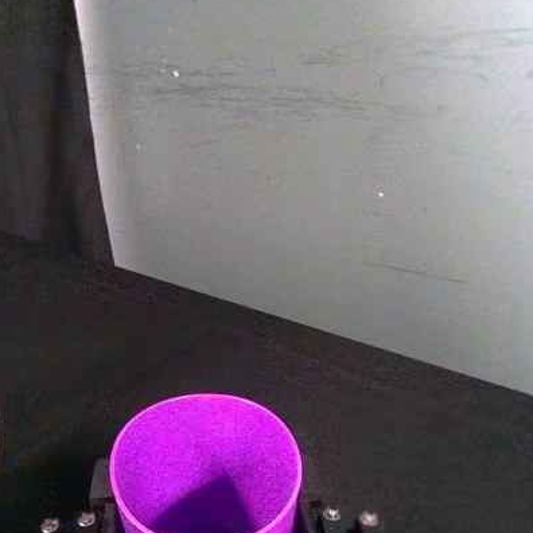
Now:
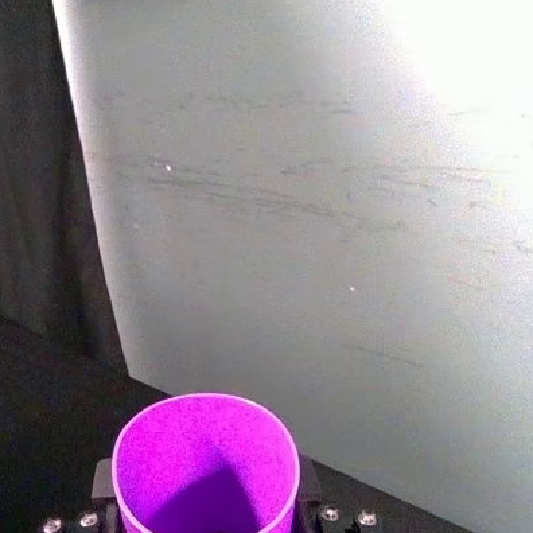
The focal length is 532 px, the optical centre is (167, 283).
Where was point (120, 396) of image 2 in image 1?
[110, 281]
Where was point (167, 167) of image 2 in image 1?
[175, 73]
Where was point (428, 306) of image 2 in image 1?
[470, 206]
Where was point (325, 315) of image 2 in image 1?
[347, 230]
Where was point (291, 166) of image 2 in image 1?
[315, 53]
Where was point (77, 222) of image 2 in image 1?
[73, 134]
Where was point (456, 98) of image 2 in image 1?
out of view
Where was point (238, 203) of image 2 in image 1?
[253, 106]
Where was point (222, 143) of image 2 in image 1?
[238, 35]
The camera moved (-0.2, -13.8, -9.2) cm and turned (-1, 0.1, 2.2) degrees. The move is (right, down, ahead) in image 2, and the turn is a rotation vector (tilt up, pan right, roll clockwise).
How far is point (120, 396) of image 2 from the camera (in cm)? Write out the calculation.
Match in image 1: (110, 281)
Lens distortion: small
Corrected for the turn = (110, 281) rotated by (1, -0.1, -2.2) degrees = (109, 274)
Disparity in y = 274 - 396 = -122 px
Pixels from centre = 274 - 283 = -9 px
Depth = (focal length * move down - pixels from centre * move ahead) / disparity = (532 * (-13.8) - (-9) * (-9.2)) / (-122) = (-7341.6 - 82.8) / (-122) = -7424.4 / (-122) = 60.9 cm
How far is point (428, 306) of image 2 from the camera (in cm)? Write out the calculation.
Match in image 1: (470, 206)
Lens distortion: small
Corrected for the turn = (470, 206) rotated by (1, -0.1, -2.2) degrees = (466, 185)
Disparity in y = 185 - 306 = -121 px
Pixels from centre = 185 - 283 = -98 px
Depth = (focal length * move down - pixels from centre * move ahead) / disparity = (532 * (-13.8) - (-98) * (-9.2)) / (-121) = (-7341.6 - 901.6) / (-121) = -8243.2 / (-121) = 68.1 cm
